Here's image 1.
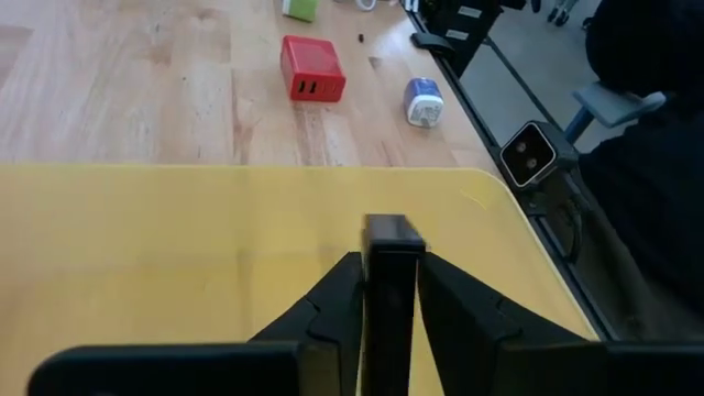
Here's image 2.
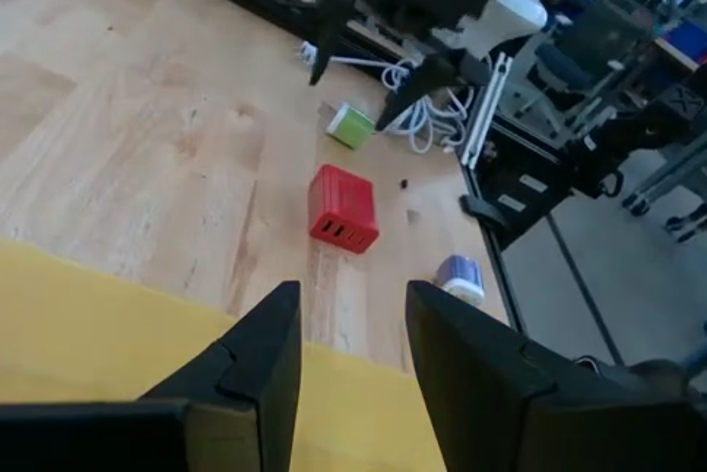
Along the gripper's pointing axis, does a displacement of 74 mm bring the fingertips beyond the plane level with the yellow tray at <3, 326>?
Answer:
yes
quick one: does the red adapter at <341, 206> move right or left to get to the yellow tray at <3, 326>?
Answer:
left
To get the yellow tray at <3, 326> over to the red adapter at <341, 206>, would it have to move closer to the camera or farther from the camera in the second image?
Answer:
farther
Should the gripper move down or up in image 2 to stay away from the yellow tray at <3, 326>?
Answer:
up
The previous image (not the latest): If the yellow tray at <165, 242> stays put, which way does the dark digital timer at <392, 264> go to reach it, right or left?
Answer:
left
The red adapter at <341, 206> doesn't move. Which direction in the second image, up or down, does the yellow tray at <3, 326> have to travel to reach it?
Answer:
up
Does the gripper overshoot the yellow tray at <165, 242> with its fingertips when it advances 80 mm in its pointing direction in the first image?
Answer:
yes
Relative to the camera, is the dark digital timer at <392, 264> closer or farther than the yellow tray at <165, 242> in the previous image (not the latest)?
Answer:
closer
